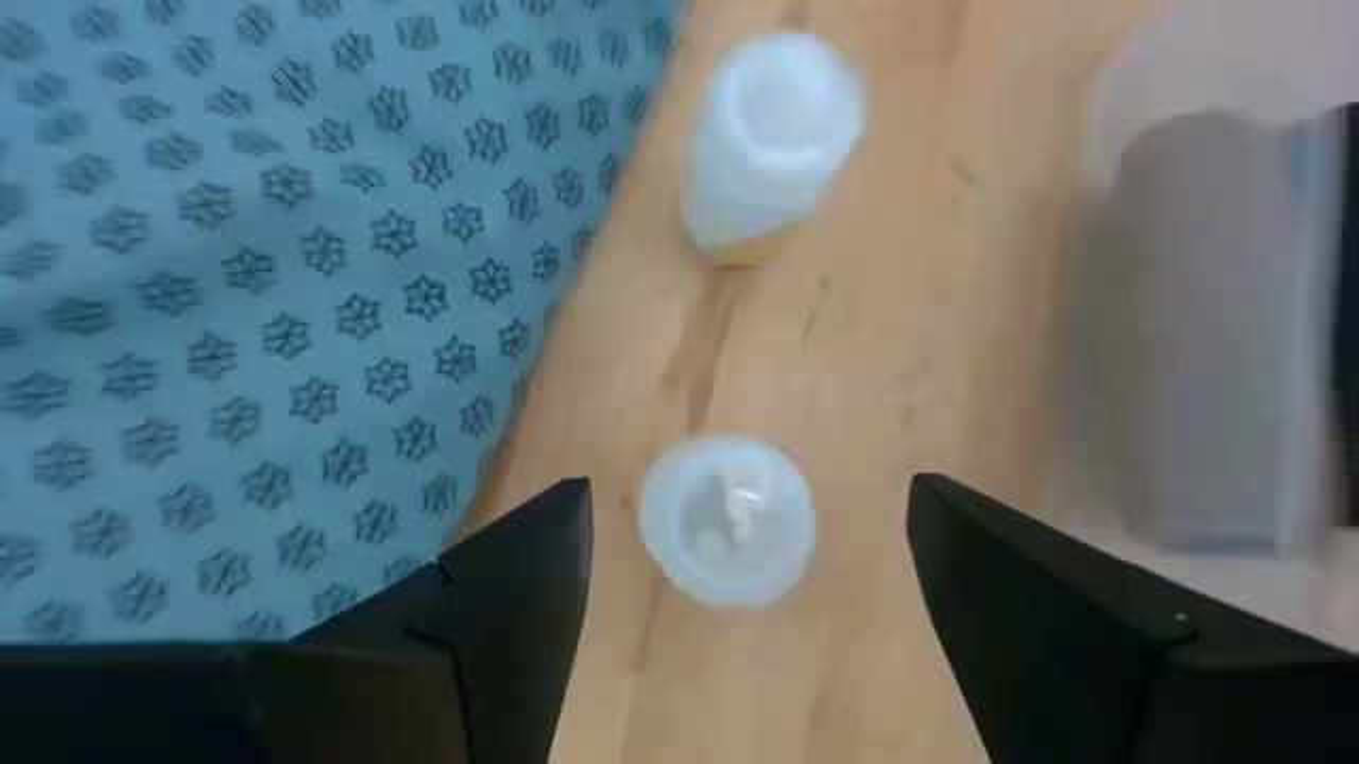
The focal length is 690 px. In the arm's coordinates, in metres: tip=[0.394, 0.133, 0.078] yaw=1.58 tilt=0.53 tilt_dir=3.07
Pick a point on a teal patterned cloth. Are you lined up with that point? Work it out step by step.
Teal patterned cloth: at (308, 172)
Going straight down, the gripper lands at: (733, 502)
Error right in the image ≈ -0.089 m
Error up in the image ≈ 0.070 m
Image right, in the arm's axes = (cos(yaw), sin(yaw)) = (cos(1.58), sin(1.58)) = (-0.009, 1.000)
Image up, in the arm's axes = (-sin(yaw), cos(yaw)) = (-1.000, -0.009)
Move = error right * image right + error up * image up = -0.089 * (-0.009, 1.000) + 0.070 * (-1.000, -0.009) = (-0.069, -0.090) m
New position = tip + move = (0.394, 0.133) + (-0.069, -0.090) = (0.325, 0.043) m
Length of the move = sqrt((-0.069)^2 + (-0.090)^2) = 0.113 m
Lined up (within 0.02 m)? 0.113 >= 0.02, so no
